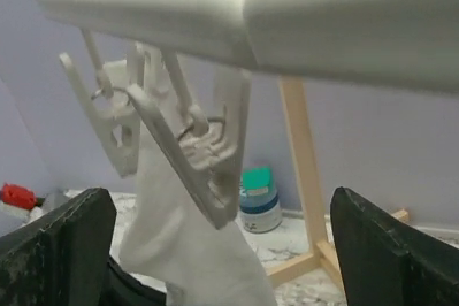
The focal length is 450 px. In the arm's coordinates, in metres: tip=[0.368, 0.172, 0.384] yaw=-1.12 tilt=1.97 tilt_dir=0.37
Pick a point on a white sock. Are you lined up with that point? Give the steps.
White sock: pixel (208, 267)
Spot straight below the gripper: below the picture
Gap right in the picture ≈ -0.044 m
Gap up in the picture ≈ 0.122 m
Picture right, in the arm's axes = (cos(yaw), sin(yaw)) = (cos(-1.12), sin(-1.12)) = (0.436, -0.900)
Picture up, in the arm's axes = (-sin(yaw), cos(yaw)) = (0.900, 0.436)
Move = gap right * picture right + gap up * picture up = -0.044 * (0.436, -0.900) + 0.122 * (0.900, 0.436) = (0.091, 0.093) m
New position = tip + move = (0.368, 0.172) + (0.091, 0.093) = (0.459, 0.265) m
Distance to move = sqrt(0.091^2 + 0.093^2) = 0.130 m
Lined up (within 0.02 m)? 0.130 >= 0.02, so no
